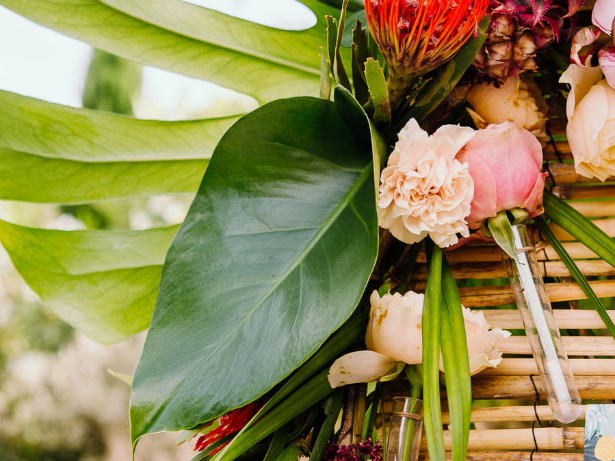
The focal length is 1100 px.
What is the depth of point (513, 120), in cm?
54.6
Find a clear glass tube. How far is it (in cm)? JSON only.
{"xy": [542, 327], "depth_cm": 51.3}
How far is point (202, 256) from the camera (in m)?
0.485
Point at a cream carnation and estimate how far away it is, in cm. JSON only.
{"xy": [408, 341], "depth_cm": 49.8}
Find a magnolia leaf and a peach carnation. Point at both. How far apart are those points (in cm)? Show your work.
Magnolia leaf: at (260, 261), depth ≈ 48.8 cm
Peach carnation: at (426, 186), depth ≈ 50.2 cm
Offset in the image plane ≈ 8.2 cm
Depth offset = 50.2 - 48.8 = 1.4 cm
Distance = √(offset in the image plane² + depth offset²) = √(8.2² + 1.4²) = 8.3 cm
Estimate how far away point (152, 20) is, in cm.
67.6
